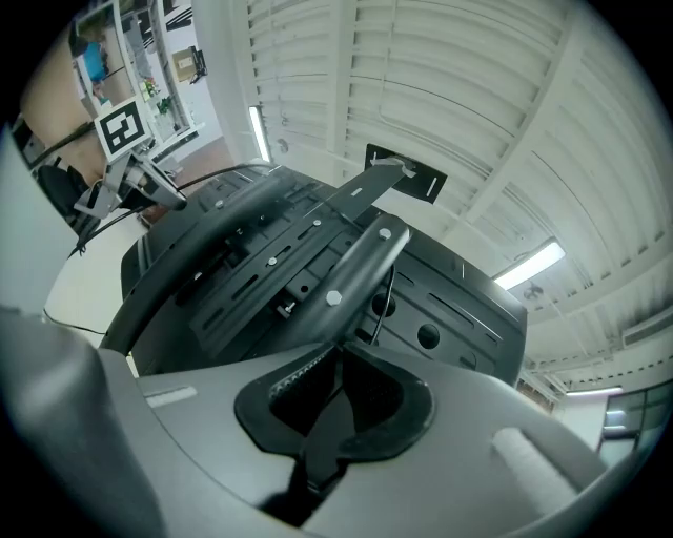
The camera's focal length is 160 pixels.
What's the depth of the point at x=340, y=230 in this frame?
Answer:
23.2 centimeters
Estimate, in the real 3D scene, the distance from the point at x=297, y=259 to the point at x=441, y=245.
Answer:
36.4 centimeters
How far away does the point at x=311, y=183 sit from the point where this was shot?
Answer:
47.1 centimeters
